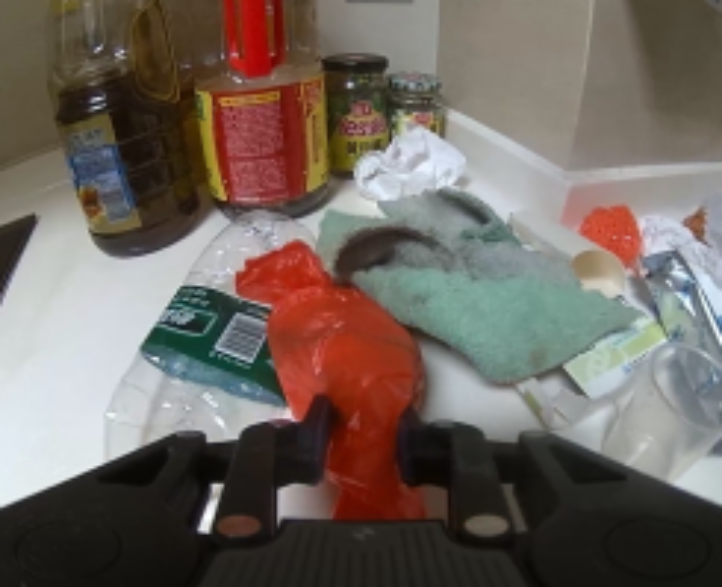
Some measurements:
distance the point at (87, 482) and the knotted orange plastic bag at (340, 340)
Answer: roughly 10.4 cm
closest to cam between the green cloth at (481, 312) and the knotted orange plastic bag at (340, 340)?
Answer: the knotted orange plastic bag
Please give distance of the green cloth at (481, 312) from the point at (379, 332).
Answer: roughly 6.1 cm
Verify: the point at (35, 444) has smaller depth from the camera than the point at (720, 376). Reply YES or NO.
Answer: NO
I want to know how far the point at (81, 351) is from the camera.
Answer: roughly 24.4 cm
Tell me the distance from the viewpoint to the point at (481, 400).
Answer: roughly 21.8 cm
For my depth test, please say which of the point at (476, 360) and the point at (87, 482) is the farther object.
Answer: the point at (476, 360)
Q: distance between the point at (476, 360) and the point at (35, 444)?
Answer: roughly 25.8 cm
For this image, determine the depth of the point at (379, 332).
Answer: roughly 16.1 cm
